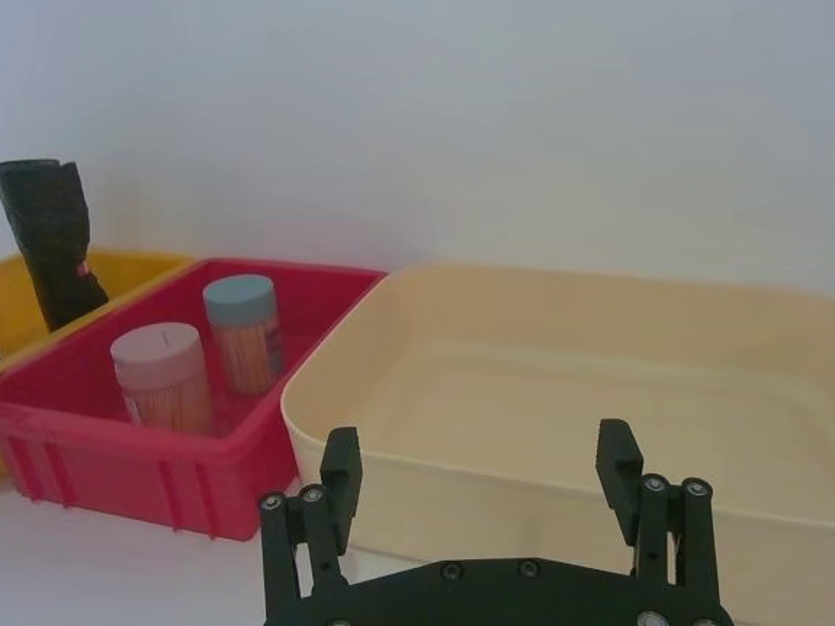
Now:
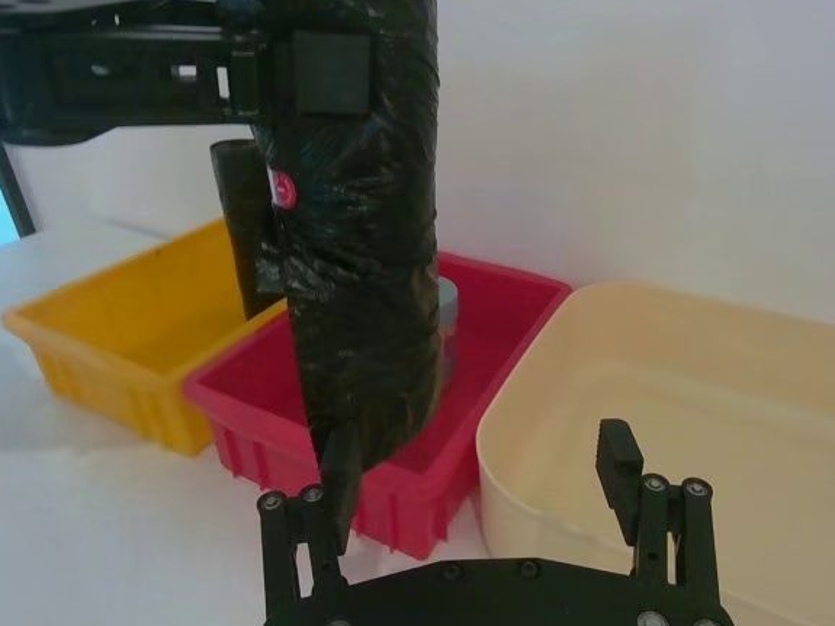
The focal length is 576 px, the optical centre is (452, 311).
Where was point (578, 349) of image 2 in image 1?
[401, 331]
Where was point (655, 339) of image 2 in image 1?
[471, 312]
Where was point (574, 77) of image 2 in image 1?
[359, 78]
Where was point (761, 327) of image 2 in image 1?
[556, 286]
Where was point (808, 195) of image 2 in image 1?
[570, 163]
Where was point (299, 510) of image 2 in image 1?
on the gripper
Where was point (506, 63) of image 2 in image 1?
[296, 69]
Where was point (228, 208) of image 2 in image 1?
[20, 230]
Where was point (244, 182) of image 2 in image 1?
[35, 199]
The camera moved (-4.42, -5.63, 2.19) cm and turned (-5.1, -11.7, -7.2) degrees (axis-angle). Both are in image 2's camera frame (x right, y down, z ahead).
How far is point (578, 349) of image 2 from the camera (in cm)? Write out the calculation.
Same point in image 1: (401, 331)
Lens distortion: small
Corrected for the turn = (401, 331) rotated by (5.1, 11.7, 7.2) degrees = (520, 280)
Parallax in y = 280 - 349 = -69 px
Pixels from centre = 280 - 311 = -31 px
Depth = (focal length * move down - pixels from centre * move ahead) / parallax = (576 * (-5.63) - (-31) * 2.19) / (-69) = (-3242.88 - (-67.89)) / (-69) = -3174.99 / (-69) = 46.0 cm
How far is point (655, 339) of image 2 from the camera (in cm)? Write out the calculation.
Same point in image 1: (471, 312)
Lens distortion: small
Corrected for the turn = (471, 312) rotated by (5.1, 11.7, 7.2) degrees = (594, 270)
Parallax in y = 270 - 339 = -69 px
Pixels from centre = 270 - 311 = -41 px
Depth = (focal length * move down - pixels from centre * move ahead) / parallax = (576 * (-5.63) - (-41) * 2.19) / (-69) = (-3242.88 - (-89.79)) / (-69) = -3153.09 / (-69) = 45.7 cm
